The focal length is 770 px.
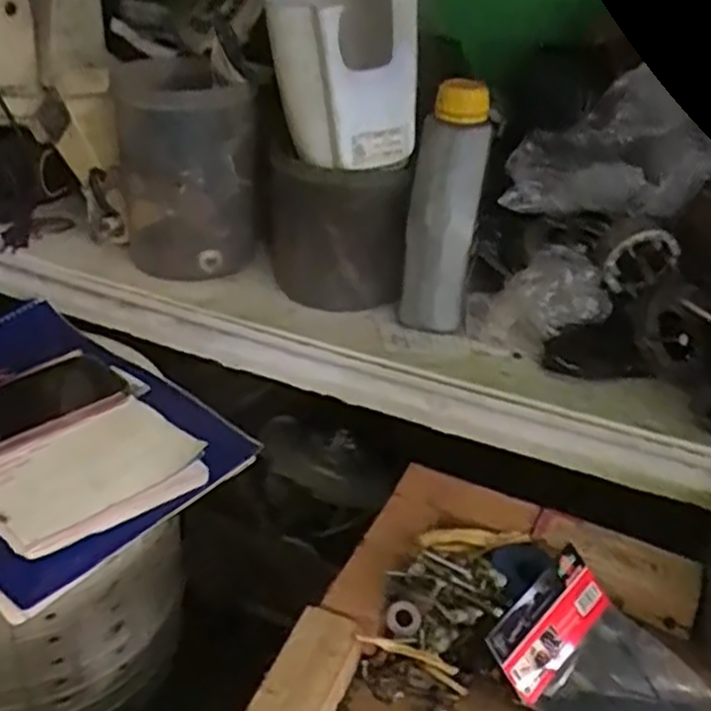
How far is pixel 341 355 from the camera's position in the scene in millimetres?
619

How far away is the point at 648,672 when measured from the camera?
488 mm

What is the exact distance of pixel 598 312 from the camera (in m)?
0.65

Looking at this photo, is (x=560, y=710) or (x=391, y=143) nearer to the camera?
(x=560, y=710)

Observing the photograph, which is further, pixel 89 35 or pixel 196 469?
pixel 89 35

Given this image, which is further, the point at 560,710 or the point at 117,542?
the point at 117,542

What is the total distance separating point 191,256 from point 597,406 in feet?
1.31

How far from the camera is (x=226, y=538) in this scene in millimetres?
810

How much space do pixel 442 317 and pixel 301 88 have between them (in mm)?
228

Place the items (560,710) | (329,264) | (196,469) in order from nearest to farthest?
(560,710), (196,469), (329,264)

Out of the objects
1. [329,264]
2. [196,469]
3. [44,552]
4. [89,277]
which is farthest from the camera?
[89,277]

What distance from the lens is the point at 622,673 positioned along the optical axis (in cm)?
49.4

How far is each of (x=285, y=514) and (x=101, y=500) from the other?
0.21 meters

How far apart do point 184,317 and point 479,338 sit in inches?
10.52

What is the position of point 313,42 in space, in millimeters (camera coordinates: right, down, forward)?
(-33, -242, 599)

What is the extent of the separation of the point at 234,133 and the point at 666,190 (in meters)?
0.37

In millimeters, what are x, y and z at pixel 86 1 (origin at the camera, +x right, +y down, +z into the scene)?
(-305, -401, 877)

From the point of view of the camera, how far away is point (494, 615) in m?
0.48

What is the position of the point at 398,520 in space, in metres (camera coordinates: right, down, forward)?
(0.032, 0.123, 0.572)

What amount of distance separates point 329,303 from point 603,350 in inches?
9.52

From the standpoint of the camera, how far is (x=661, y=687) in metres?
0.48

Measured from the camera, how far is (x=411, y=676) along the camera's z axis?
1.621 feet

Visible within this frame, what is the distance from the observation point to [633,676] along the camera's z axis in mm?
492
